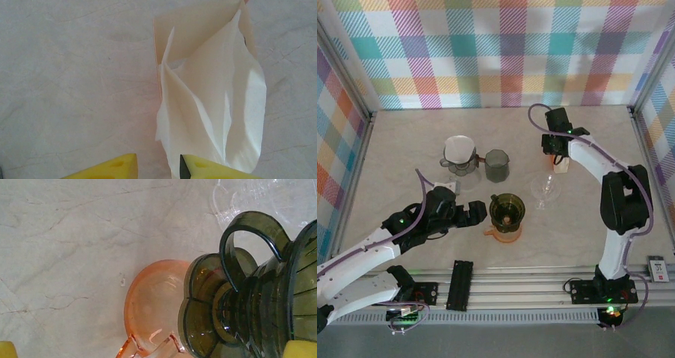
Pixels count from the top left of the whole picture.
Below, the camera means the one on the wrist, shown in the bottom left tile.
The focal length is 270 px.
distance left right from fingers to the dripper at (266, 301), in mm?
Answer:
56 millimetres to the right
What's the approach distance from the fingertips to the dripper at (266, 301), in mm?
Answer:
about 36 millimetres
